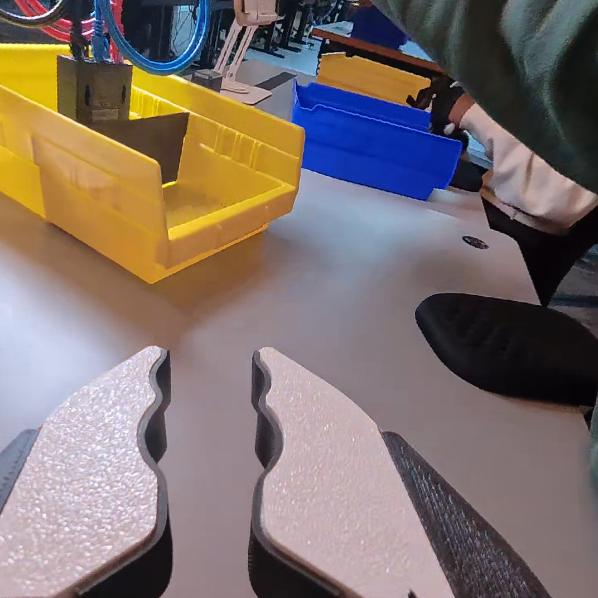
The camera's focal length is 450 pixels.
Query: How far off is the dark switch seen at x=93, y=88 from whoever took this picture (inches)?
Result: 16.9 inches.
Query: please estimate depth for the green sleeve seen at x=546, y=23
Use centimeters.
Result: 39.1 centimeters.
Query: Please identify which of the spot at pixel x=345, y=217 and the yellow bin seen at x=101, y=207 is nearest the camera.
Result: The yellow bin seen at x=101, y=207.
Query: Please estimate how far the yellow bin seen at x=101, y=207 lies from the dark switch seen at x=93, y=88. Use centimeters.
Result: 14.4 centimeters.
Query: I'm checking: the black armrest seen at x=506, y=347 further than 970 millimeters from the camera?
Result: No.
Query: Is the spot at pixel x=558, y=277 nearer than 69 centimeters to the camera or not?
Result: No.
